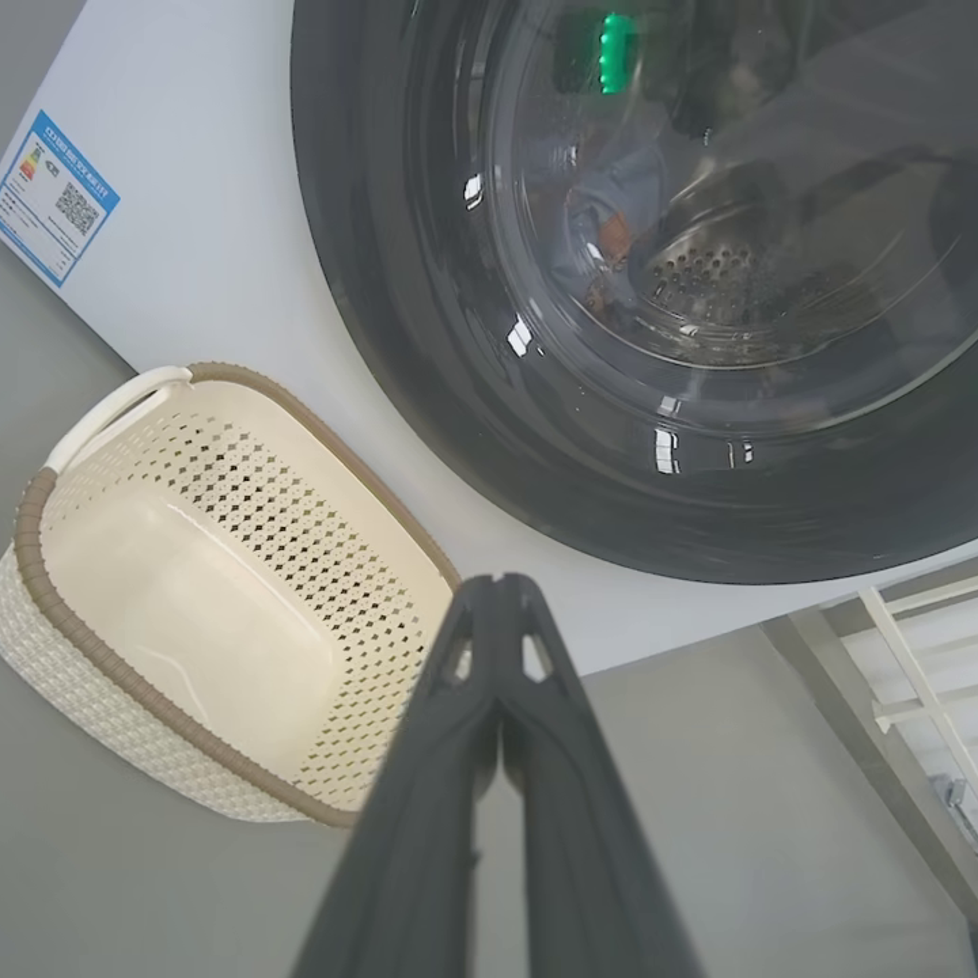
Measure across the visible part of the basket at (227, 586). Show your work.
Physical size ≈ 23.7 cm
Opposite edges: (130, 761), (319, 421)
Apparent size = √((319 − 130)² + (761 − 421)²) = 389 px
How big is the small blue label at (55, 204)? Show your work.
Physical size ≈ 7.0 cm
Opposite edges: (11, 160), (91, 241)
Apparent size = √((91 − 11)² + (241 − 160)²) = 114 px
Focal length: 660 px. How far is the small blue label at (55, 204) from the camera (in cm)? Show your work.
Depth = focal length × physical size ÷ apparent size = 660 × 7.0 ÷ 114 = 40.5 cm
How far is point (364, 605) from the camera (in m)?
0.541
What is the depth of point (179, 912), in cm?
38.7
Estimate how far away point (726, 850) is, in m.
0.917
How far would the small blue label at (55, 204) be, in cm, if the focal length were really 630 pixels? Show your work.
Depth = focal length × physical size ÷ apparent size = 630 × 7.0 ÷ 114 = 38.7 cm
